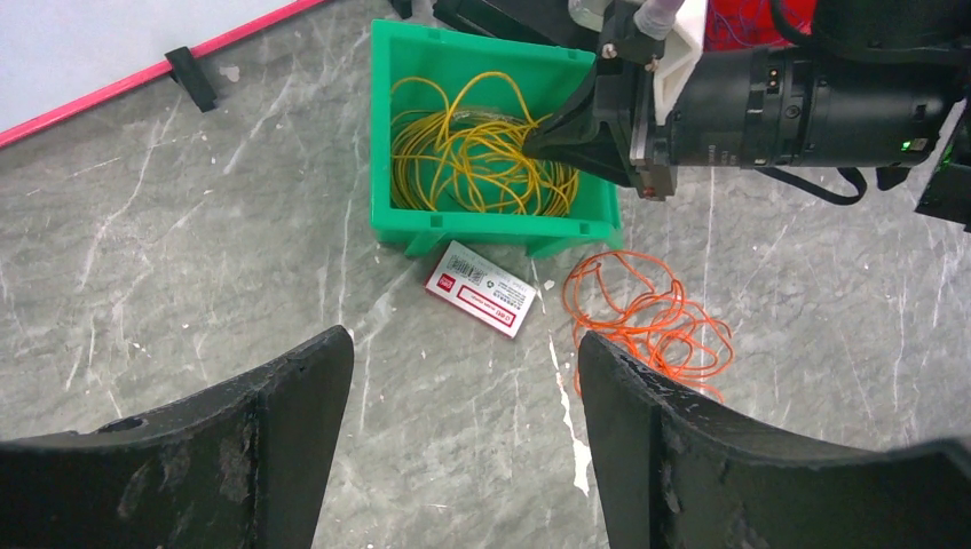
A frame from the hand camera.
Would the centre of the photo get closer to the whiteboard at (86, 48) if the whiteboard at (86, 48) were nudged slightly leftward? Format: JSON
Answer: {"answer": "no"}
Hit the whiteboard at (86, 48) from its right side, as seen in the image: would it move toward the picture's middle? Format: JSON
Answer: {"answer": "no"}
